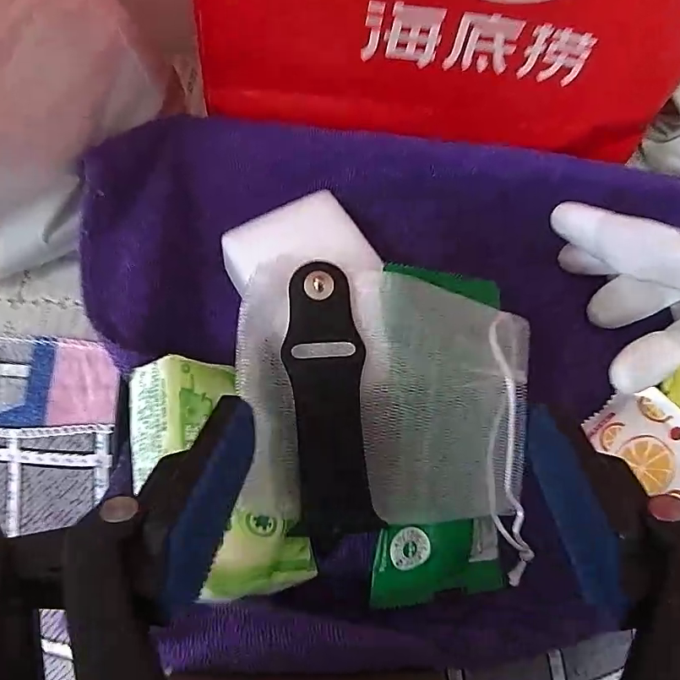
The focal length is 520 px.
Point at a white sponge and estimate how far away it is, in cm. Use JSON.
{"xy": [309, 229], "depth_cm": 20.0}
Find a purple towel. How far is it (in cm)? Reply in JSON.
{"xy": [469, 209], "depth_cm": 24.4}
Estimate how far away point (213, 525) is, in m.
0.085
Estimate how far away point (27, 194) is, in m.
0.159
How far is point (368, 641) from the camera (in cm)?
13.0
